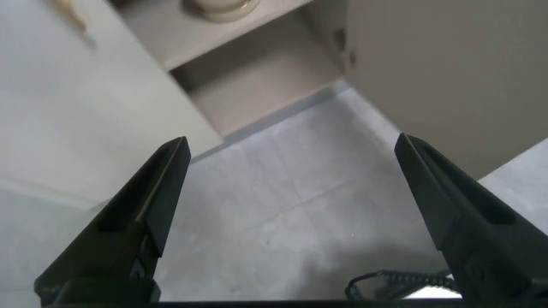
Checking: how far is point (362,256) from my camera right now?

Its depth is about 70.3 cm.

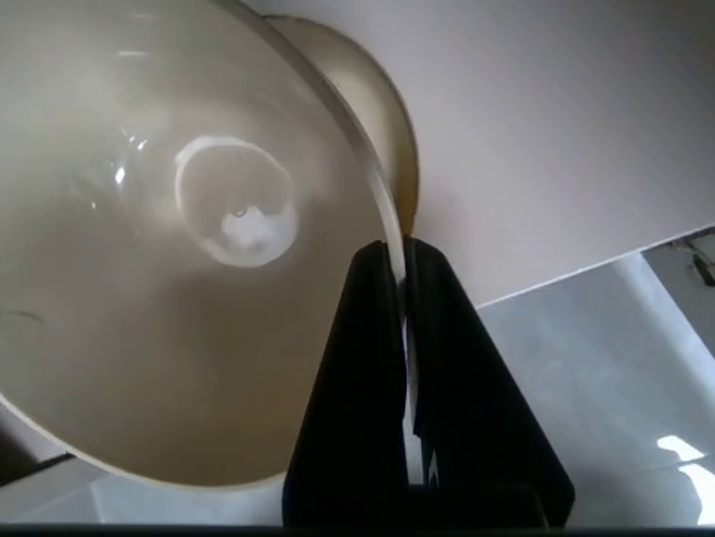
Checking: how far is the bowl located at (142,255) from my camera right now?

Its depth is about 19.6 cm.

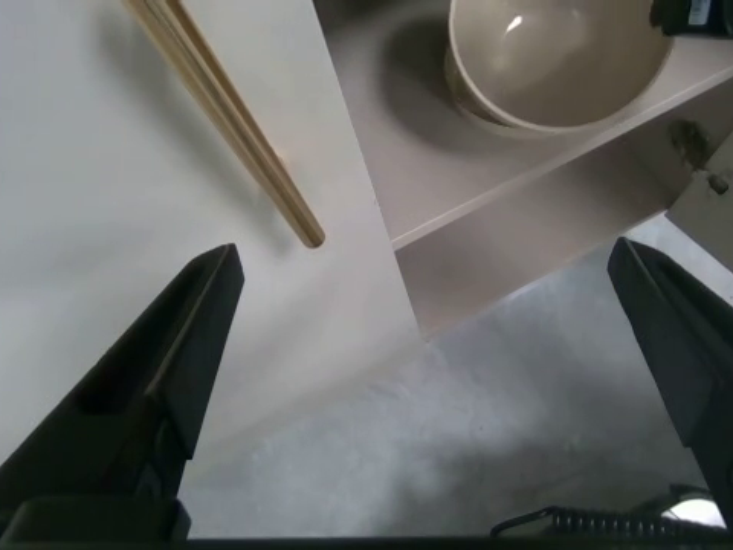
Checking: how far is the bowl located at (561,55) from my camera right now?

Its depth is about 41.0 cm.

